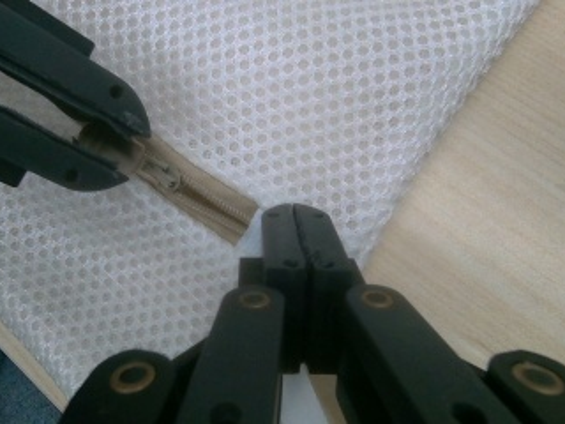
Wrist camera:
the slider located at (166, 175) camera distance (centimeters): 11.1
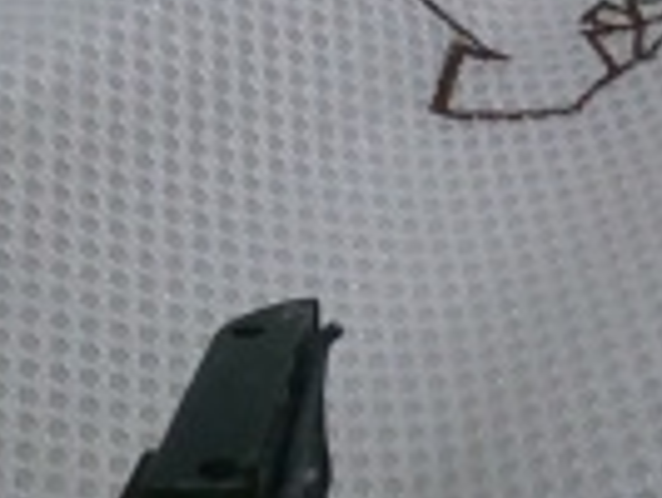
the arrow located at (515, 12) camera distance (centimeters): 19.5
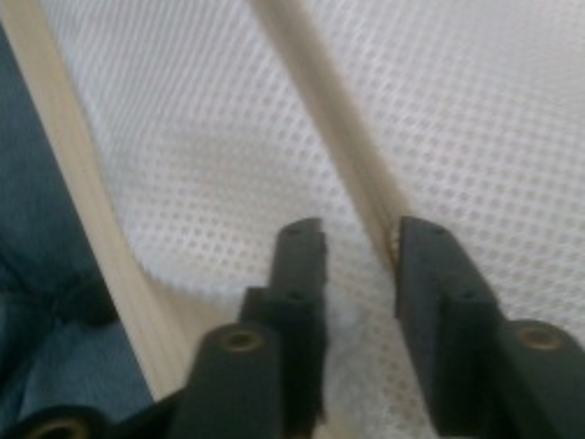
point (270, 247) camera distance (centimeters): 12.7
